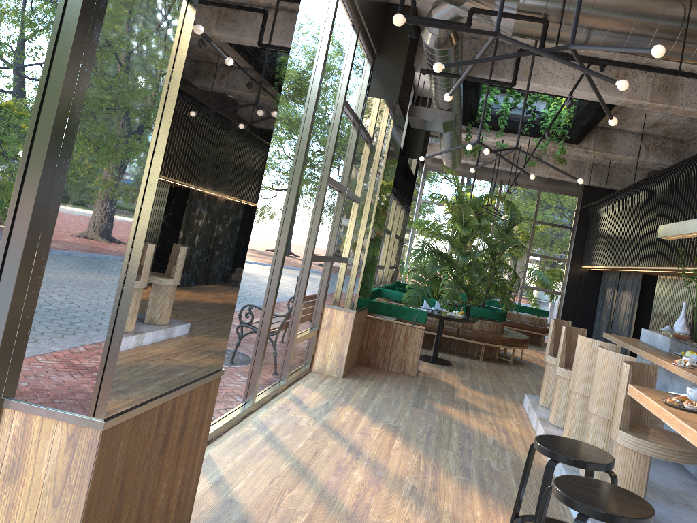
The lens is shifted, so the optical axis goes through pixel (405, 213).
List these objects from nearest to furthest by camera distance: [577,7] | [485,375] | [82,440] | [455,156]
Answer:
[82,440] < [577,7] < [485,375] < [455,156]

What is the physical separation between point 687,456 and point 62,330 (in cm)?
335

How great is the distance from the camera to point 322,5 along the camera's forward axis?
16.6ft

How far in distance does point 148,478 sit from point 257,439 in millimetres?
2018

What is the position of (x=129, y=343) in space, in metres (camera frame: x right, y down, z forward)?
(-0.97, 0.46, 2.12)

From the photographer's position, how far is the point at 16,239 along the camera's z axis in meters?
2.06

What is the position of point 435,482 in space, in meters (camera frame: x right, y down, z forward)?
(0.21, 1.89, 4.24)

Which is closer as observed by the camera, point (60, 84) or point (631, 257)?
point (60, 84)

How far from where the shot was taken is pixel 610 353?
14.7 feet

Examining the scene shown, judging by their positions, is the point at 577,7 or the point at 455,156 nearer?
the point at 577,7

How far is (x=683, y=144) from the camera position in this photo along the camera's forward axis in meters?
10.7

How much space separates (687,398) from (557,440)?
2.33ft

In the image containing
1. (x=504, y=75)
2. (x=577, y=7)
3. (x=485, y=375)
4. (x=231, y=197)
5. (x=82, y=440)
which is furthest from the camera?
(x=485, y=375)

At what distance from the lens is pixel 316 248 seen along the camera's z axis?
21.0 feet

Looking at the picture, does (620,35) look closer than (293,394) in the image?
Yes

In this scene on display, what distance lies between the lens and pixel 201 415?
2.90 m

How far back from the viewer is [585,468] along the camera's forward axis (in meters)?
2.97

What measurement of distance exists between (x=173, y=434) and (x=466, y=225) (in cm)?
914

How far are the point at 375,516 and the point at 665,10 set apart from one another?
166 inches

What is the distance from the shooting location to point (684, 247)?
8108 millimetres

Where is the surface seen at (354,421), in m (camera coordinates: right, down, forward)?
(-0.45, 1.83, 5.33)

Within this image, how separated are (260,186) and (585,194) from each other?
1270 cm

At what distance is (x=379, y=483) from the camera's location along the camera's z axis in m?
4.03
